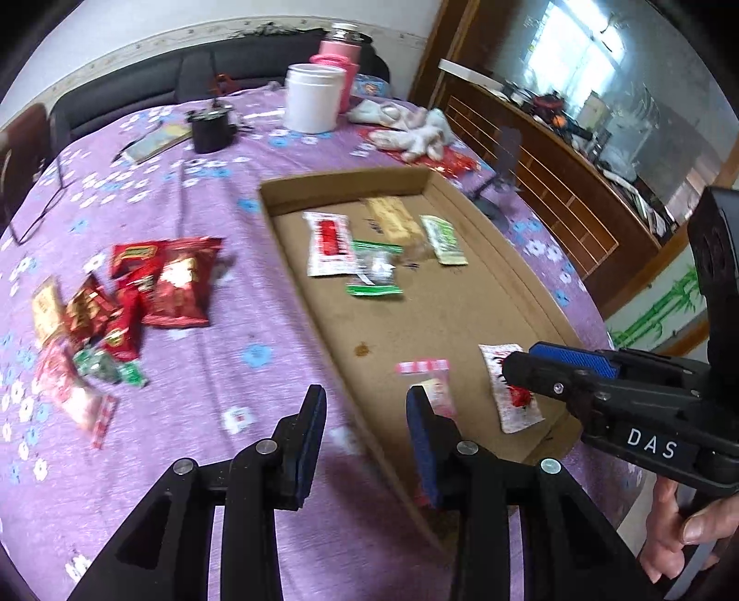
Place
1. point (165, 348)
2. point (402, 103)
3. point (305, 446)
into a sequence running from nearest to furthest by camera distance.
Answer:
point (305, 446) → point (165, 348) → point (402, 103)

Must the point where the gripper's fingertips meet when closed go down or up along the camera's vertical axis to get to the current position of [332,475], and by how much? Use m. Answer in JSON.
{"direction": "down", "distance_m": 0.059}

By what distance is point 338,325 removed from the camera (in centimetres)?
20.3

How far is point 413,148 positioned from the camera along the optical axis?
36.3cm

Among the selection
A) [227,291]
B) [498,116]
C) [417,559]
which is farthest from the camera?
[498,116]

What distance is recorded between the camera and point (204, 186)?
25.0cm

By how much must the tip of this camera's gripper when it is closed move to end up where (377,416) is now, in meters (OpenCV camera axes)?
(0.008, 0.029, 0.045)

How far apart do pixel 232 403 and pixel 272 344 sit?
4.9cm

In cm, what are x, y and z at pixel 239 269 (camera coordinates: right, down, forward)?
(-10.1, -3.9, 21.0)

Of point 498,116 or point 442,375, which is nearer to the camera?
point 442,375

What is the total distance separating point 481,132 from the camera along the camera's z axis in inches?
35.11

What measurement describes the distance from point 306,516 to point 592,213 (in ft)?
3.204

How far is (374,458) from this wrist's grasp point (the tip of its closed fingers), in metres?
0.060

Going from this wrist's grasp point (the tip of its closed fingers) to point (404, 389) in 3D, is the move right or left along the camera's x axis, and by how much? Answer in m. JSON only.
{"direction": "right", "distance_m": 0.027}

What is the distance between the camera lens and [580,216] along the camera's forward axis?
656 millimetres

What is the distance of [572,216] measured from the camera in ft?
2.249

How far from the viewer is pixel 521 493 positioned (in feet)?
0.183

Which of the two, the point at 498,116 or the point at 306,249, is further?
the point at 498,116

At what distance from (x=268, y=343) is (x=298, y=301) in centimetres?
3.7

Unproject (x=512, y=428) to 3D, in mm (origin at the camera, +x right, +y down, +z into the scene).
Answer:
(111, 82, 181)

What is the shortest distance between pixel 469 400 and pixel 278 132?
0.420 meters

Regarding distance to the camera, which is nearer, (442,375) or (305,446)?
(305,446)

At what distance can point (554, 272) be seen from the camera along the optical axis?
0.300 m

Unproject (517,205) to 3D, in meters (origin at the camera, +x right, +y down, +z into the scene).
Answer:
(0.221, -0.163, 0.346)

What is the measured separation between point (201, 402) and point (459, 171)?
1.367ft

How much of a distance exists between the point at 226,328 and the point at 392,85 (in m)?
1.741

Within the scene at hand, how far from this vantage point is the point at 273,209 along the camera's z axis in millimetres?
240
